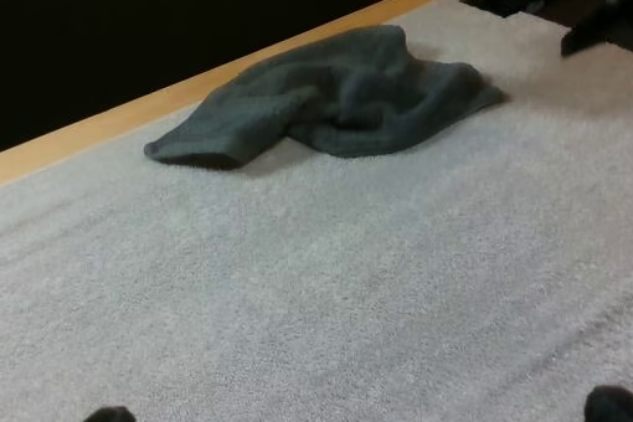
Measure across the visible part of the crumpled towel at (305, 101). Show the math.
Real size ≈ 27.3 cm
Opposite edges: (185, 120), (480, 74)
Apparent size = √((480 - 185)² + (120 - 74)²) = 299 px
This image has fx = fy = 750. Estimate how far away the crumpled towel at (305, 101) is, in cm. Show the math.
Distance = focal length · real size / apparent size = 750 · 27.3 / 299 = 68.5 cm
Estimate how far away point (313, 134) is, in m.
0.668
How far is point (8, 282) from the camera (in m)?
0.560
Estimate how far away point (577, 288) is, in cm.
50.9
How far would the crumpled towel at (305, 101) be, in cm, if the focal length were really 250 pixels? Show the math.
Distance = focal length · real size / apparent size = 250 · 27.3 / 299 = 22.8 cm
